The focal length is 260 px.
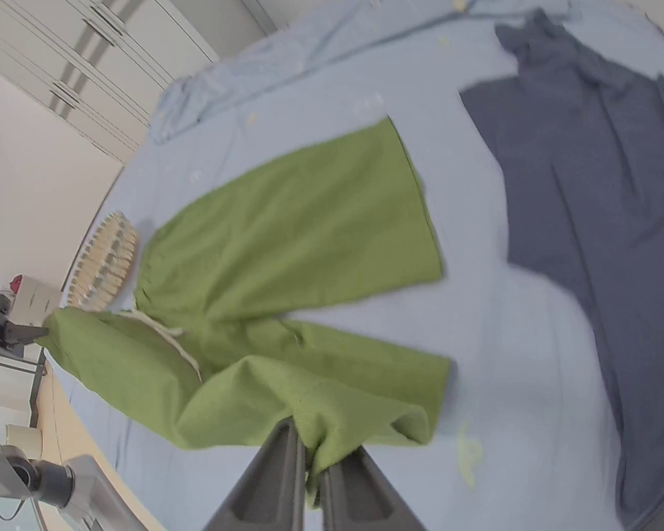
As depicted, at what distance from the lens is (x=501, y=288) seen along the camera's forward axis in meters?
0.209

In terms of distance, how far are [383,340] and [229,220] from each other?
0.961 feet

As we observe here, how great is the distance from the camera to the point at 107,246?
598 mm

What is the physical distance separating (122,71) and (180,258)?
5.184 feet

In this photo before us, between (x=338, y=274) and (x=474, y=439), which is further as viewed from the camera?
(x=338, y=274)

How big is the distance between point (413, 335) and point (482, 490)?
139 millimetres

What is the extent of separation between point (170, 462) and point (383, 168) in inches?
18.53

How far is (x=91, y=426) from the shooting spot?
0.351m

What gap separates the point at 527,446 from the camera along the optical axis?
0.147 metres

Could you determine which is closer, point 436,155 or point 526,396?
point 526,396

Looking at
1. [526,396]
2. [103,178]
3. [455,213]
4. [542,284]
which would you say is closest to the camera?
[526,396]

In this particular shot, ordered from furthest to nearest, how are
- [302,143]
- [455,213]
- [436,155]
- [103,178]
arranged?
[103,178], [302,143], [436,155], [455,213]

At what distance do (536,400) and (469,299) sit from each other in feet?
0.324

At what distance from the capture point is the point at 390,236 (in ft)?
0.884

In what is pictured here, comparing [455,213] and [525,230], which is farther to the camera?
[455,213]

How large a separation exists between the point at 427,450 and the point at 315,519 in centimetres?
12.0

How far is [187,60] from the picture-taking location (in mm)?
1019

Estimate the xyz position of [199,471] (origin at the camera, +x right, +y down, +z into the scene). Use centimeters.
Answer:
(-15.4, 24.4, 23.4)

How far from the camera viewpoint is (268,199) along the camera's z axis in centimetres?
36.5

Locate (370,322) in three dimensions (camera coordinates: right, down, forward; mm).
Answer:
(37, 53, 245)

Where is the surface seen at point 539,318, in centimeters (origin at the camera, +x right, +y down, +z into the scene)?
(17.2, 4.0, 18.5)

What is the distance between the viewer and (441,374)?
0.195 meters

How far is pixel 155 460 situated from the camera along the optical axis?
0.262 m
